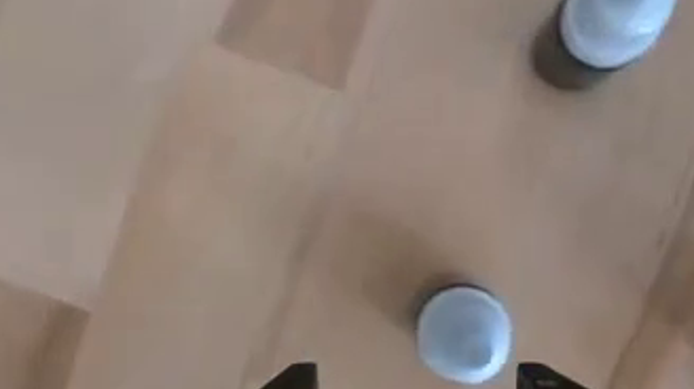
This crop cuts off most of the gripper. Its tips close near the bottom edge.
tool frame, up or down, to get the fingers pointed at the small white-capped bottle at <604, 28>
up

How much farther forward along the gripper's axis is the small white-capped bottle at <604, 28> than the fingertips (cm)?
3.4 cm

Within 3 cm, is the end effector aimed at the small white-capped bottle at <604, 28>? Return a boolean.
false

